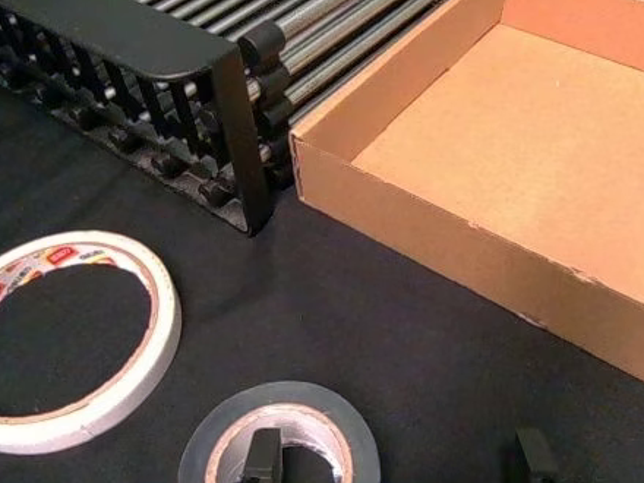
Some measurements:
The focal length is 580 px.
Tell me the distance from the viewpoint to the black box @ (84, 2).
Estimated at 22.6 cm.
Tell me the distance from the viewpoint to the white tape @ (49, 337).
Estimated at 23.5 cm.
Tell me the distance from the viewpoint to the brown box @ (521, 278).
Estimated at 20.7 cm.
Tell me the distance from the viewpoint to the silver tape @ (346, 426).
Estimated at 18.4 cm.
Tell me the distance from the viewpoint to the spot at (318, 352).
Estimated at 21.9 cm.
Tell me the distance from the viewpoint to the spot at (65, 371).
Estimated at 22.4 cm.
